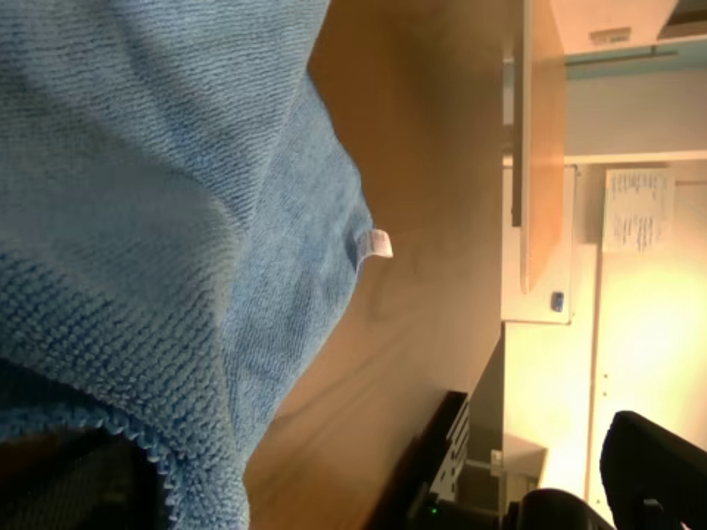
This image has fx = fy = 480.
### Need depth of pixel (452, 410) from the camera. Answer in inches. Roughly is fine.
About 22 inches.

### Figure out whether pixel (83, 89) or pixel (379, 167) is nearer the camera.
Pixel (83, 89).

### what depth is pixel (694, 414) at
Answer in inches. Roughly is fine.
About 128 inches.

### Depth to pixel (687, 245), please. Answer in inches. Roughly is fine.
About 122 inches.

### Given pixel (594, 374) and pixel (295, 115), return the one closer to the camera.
Pixel (295, 115).

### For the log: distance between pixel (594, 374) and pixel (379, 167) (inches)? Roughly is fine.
About 146 inches.

